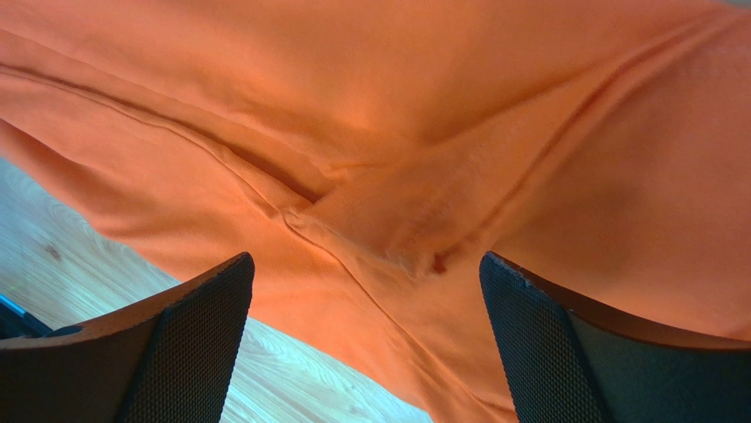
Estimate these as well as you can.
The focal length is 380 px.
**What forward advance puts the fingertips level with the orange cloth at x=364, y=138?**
about 2.0in

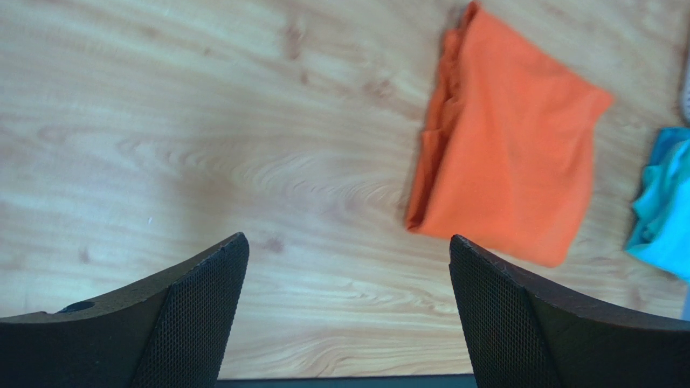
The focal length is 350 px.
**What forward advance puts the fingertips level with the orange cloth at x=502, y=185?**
about 5.9in

